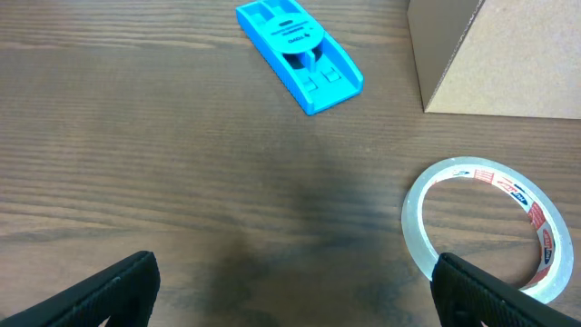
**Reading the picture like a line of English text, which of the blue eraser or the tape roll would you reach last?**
the tape roll

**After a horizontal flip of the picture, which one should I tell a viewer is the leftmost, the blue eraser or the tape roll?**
the tape roll

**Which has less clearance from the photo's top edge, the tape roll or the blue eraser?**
the blue eraser

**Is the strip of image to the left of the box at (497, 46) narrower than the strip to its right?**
no

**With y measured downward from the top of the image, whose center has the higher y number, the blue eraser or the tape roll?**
the tape roll

